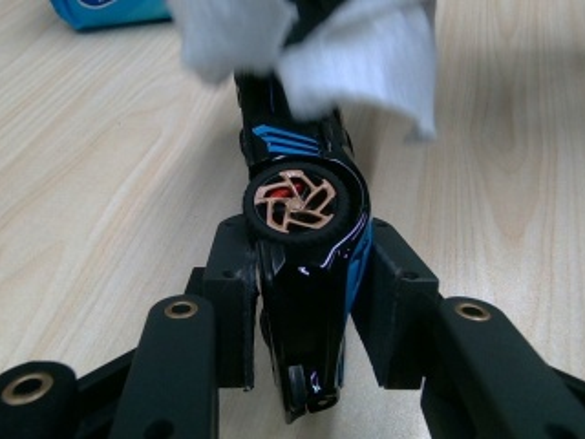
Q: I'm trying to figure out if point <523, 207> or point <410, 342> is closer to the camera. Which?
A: Point <410, 342>.
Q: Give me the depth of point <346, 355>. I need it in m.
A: 0.121 m.
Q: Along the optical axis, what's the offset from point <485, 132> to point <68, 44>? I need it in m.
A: 0.047 m.
